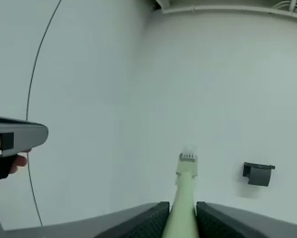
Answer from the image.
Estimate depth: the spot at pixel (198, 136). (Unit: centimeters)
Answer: Depth: 90.8 cm.
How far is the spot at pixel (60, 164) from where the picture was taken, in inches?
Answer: Looks like 30.7 in.
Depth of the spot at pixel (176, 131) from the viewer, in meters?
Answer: Maybe 0.993 m.
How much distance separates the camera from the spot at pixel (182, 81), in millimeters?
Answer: The depth is 1084 mm.
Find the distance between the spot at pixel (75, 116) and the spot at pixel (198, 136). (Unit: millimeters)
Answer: It's about 832 mm.
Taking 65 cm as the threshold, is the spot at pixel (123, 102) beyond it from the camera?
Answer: yep
